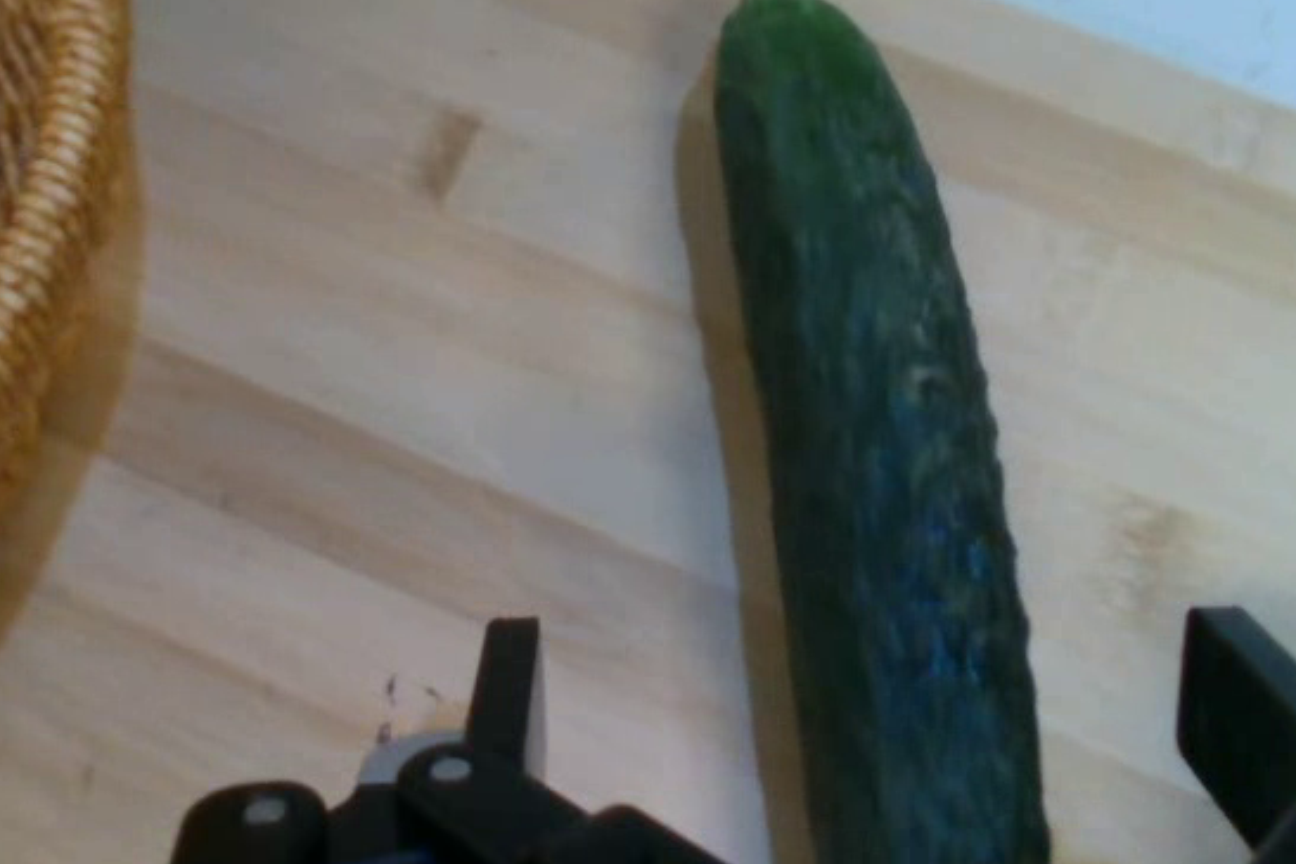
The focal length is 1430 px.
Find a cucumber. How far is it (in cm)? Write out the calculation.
Pixel: (882, 481)
Edge pixels: (765, 443), (988, 413)
Size in the image = sqrt((988 - 765)**2 + (443 - 413)**2) = 225 px
Physical size ~ 3.7 cm
Depth = focal length * physical size / size in the image = 1430 * 3.7 / 225 = 23.5 cm
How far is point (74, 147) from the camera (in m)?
0.20
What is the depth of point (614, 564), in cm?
25.7
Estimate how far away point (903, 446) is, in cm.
22.7
